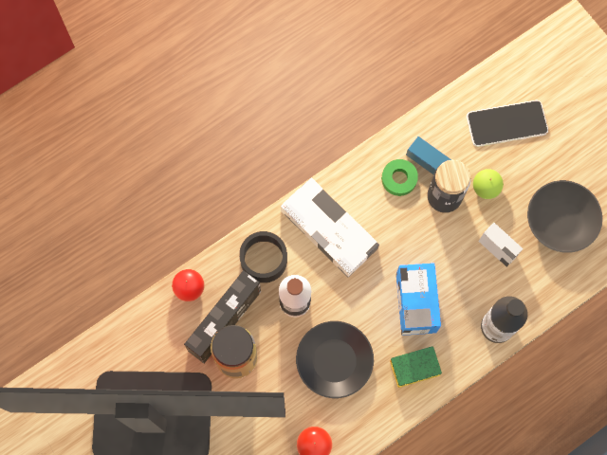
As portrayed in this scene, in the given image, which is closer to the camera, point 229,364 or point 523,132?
point 229,364

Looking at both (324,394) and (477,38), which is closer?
(324,394)

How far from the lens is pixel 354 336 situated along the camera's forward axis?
221.0 centimetres

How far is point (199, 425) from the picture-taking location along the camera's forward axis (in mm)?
2168

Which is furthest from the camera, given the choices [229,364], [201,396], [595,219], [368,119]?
[368,119]

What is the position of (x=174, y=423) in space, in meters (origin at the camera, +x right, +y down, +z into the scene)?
(-0.243, 0.370, 2.169)

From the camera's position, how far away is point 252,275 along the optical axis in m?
2.206

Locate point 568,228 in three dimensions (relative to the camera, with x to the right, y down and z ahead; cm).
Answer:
(52.6, 0.3, 227.9)

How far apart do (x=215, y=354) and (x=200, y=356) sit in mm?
69

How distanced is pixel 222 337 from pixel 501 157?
0.689 metres

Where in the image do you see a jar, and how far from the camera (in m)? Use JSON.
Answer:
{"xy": [449, 186], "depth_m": 2.162}

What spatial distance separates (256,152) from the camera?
3017 mm

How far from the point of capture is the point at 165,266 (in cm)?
293.5

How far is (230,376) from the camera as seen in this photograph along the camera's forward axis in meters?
2.178

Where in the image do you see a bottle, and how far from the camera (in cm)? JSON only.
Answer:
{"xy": [295, 296], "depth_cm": 211.3}

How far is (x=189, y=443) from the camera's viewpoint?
2159 millimetres

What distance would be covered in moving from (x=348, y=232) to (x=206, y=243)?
2.585 feet

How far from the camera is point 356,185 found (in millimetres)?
2304

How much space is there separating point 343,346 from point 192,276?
322 mm
